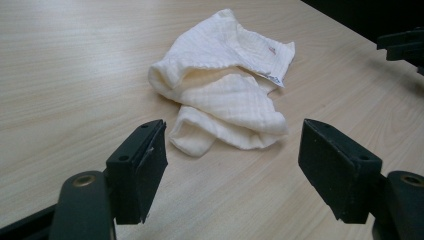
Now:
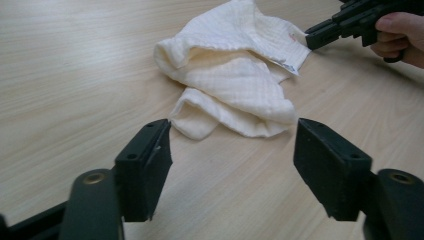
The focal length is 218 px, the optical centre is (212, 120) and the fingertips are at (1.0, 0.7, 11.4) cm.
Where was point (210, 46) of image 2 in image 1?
[203, 66]
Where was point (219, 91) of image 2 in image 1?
[214, 108]
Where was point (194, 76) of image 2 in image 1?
[189, 95]
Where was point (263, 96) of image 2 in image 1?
[256, 110]
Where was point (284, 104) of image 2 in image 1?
[276, 117]
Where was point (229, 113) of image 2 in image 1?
[225, 128]
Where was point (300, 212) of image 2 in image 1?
[300, 213]
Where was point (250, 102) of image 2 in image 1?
[244, 117]
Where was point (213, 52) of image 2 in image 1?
[205, 71]
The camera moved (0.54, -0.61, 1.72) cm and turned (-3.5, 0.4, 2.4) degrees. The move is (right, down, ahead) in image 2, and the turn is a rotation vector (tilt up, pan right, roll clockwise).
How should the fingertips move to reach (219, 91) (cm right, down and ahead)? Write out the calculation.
Match in image 1: (214, 108)
Lens distortion: small
With the camera's turn undone = (214, 108) rotated by (3.5, -0.4, -2.4) degrees = (212, 95)
Disparity in x = 212 - 219 = -7 px, too small to triangulate
Depth ~ 17.2 cm
Right of the camera = (x - centre x) * depth / focal length = (219 - 212) * 17.2 / 218 = 0.6 cm
Down from the camera = (y - centre y) * depth / focal length = (91 - 120) * 17.2 / 218 = -2.3 cm
From the fingertips = (right, down, depth) - fingertips = (0.6, -2.3, 17.2) - (1.0, 0.7, 11.4) = (-0.4, -3.0, 5.8) cm
Between the fingers? no
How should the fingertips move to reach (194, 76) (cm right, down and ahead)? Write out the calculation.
Match in image 1: (189, 95)
Lens distortion: small
With the camera's turn undone = (189, 95) rotated by (3.5, -0.4, -2.4) degrees = (186, 82)
Disparity in x = 186 - 194 = -8 px, too small to triangulate
Depth ~ 17.8 cm
Right of the camera = (x - centre x) * depth / focal length = (194 - 212) * 17.8 / 218 = -1.5 cm
Down from the camera = (y - centre y) * depth / focal length = (76 - 120) * 17.8 / 218 = -3.6 cm
From the fingertips = (right, down, depth) - fingertips = (-1.5, -3.6, 17.8) - (1.0, 0.7, 11.4) = (-2.5, -4.3, 6.4) cm
Between the fingers? no
